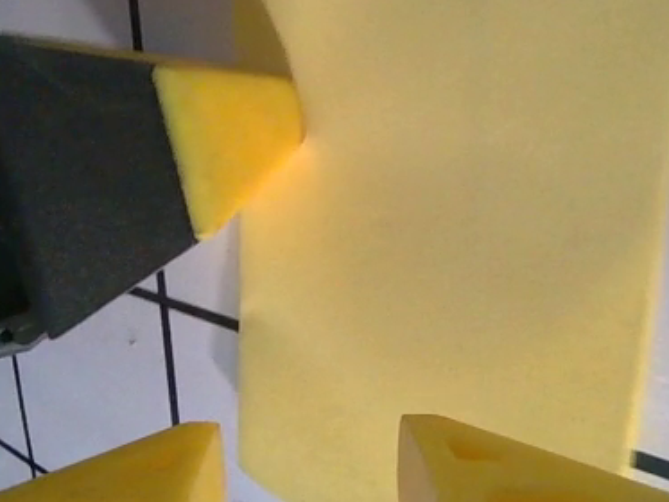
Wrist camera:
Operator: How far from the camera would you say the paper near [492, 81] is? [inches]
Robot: 5.2 inches
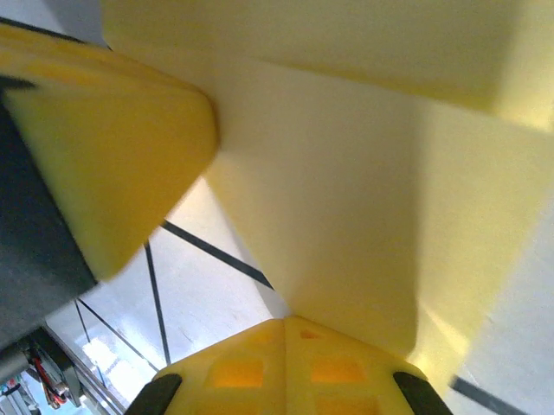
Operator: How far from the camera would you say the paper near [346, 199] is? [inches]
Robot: 2.6 inches
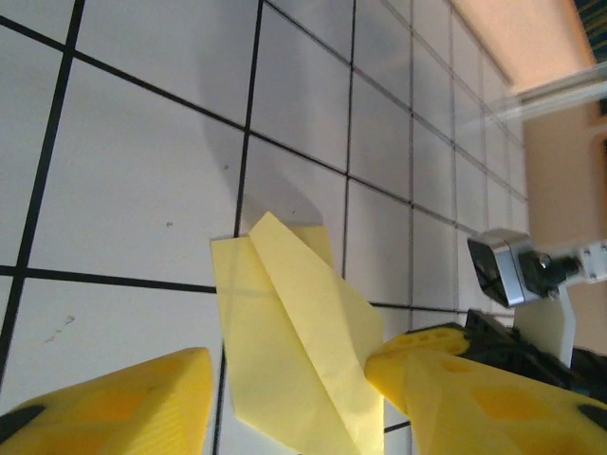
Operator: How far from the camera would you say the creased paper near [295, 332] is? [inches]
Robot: 9.4 inches
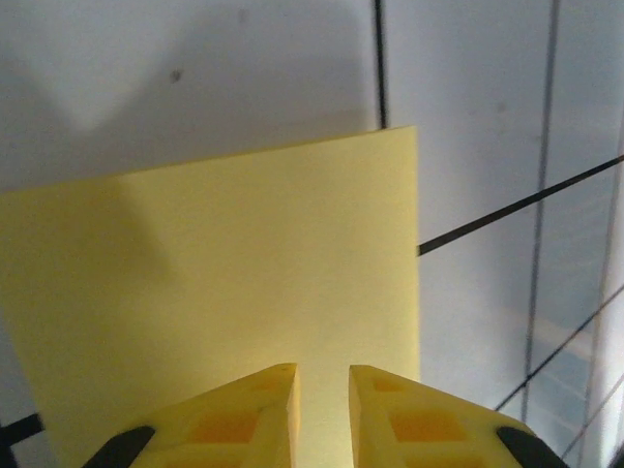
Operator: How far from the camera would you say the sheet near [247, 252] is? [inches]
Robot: 3.6 inches
